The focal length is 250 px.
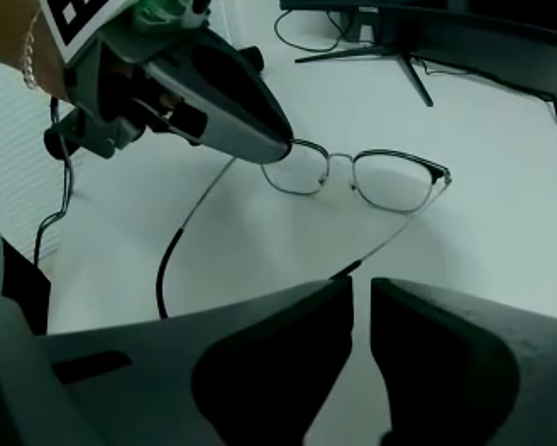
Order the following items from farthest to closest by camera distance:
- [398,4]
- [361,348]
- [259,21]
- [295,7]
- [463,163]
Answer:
[259,21] → [295,7] → [398,4] → [463,163] → [361,348]

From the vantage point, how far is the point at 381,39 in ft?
1.335

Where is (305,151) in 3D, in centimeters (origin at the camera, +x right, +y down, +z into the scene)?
(2.6, -7.1, 25.6)

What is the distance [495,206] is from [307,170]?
0.542 feet

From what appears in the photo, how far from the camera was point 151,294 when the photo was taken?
19.1 cm

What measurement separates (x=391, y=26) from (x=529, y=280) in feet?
1.612

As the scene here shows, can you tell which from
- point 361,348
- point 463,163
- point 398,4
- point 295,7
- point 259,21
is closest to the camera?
point 361,348

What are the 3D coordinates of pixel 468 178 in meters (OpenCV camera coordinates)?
(0.156, -0.030, 0.175)

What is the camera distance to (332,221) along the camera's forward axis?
0.190 meters

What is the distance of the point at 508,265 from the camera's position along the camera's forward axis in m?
0.123

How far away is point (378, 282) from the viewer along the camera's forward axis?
0.346ft

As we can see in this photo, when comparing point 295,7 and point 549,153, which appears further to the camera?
point 295,7

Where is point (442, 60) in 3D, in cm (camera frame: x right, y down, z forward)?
(28.1, -28.1, 32.7)

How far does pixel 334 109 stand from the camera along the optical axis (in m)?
0.303

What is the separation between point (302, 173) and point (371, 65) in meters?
0.319

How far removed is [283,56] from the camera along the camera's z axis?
525mm

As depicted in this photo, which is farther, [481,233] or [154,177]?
[154,177]

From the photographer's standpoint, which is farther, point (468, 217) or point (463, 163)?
point (463, 163)

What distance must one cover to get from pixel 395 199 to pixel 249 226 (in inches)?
4.54

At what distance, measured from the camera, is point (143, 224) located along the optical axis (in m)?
0.245

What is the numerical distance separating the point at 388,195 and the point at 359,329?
4.12 inches

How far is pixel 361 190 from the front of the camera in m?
0.201

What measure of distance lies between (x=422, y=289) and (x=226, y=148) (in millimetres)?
138
